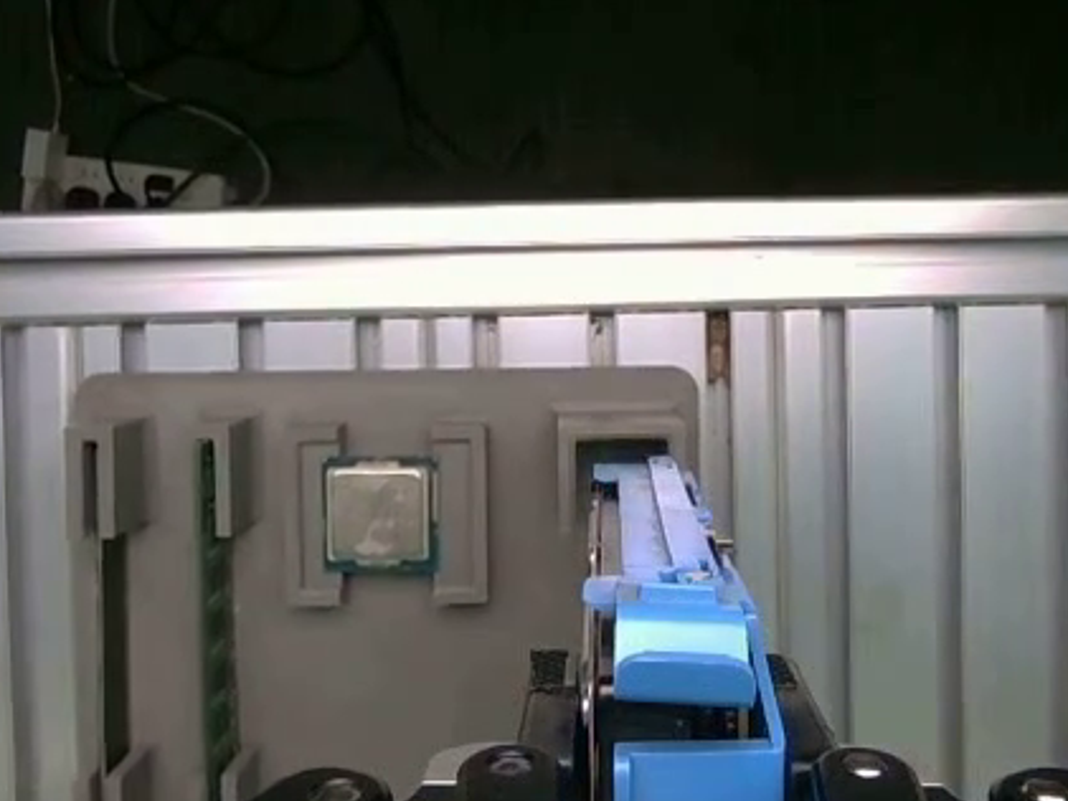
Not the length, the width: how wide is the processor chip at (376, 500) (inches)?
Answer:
1.3 inches.
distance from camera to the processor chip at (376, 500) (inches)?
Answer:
12.7 inches.
